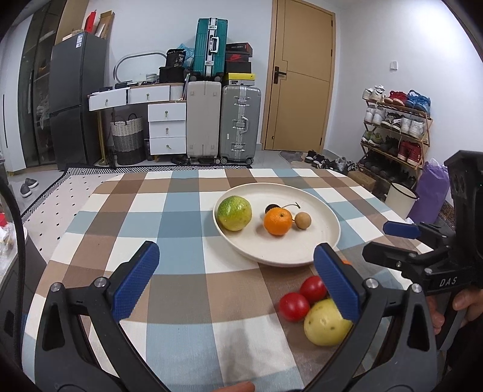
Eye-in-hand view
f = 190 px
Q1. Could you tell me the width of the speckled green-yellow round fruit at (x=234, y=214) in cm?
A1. 4.7

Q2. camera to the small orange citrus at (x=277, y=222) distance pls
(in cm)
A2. 24.6

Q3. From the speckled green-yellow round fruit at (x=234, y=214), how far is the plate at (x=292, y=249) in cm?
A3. 9.7

